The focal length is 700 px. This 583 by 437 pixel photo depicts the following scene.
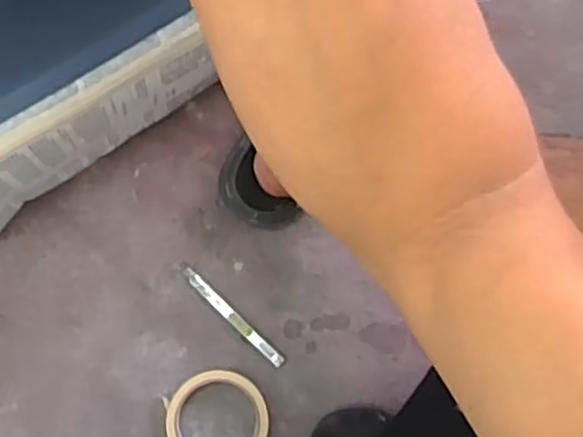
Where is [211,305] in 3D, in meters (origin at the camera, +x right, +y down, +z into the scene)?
(-0.080, 0.087, 0.698)

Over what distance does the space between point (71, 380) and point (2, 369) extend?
0.068 metres

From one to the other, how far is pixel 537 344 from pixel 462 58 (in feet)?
0.334

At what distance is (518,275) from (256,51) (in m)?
0.118

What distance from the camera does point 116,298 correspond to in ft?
2.272

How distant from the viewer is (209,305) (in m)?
0.698

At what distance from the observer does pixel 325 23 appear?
0.226 meters

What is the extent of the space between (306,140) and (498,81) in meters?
0.074

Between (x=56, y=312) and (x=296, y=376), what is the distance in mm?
245

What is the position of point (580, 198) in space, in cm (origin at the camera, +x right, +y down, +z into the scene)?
(19.6, -1.4, 47.6)

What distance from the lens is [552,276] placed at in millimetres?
239

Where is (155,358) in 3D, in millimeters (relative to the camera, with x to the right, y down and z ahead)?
(-134, 138, 685)

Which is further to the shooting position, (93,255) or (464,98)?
(93,255)

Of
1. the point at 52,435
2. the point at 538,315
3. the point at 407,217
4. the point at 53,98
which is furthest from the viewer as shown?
the point at 52,435

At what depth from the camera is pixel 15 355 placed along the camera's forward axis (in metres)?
0.676

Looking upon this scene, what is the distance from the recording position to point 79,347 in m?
0.680

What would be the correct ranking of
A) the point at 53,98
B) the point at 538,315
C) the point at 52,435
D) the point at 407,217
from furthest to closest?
the point at 52,435
the point at 53,98
the point at 407,217
the point at 538,315

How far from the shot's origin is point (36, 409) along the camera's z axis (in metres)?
0.670

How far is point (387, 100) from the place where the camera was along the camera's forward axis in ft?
0.795

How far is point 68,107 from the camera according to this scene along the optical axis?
525mm

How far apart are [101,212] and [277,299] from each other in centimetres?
19.9

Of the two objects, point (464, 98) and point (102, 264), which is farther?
point (102, 264)
